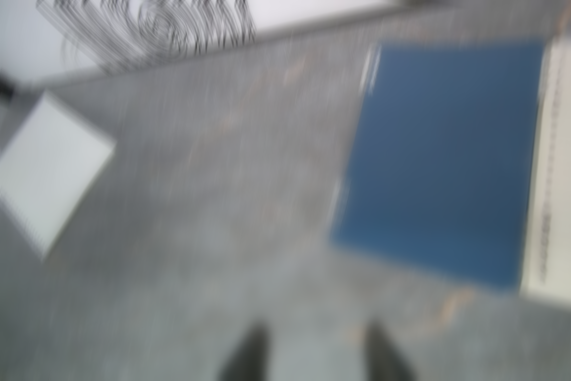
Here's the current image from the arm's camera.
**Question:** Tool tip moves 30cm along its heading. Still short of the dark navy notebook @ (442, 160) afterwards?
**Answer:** No.

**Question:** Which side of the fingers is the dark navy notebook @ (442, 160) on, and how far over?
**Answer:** Something like 11.6cm to the right.

